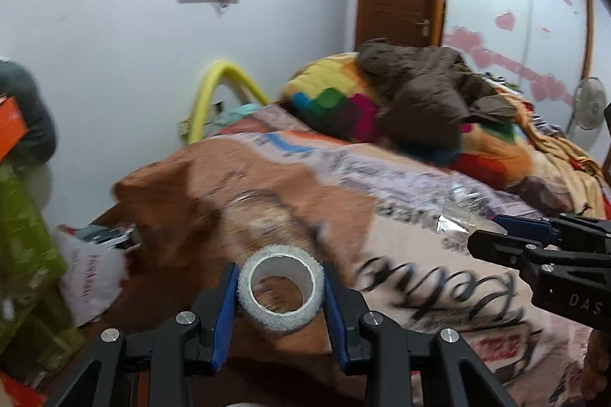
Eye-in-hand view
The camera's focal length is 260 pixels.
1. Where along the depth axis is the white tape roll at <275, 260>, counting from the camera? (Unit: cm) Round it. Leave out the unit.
11
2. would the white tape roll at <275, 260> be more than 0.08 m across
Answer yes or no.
no
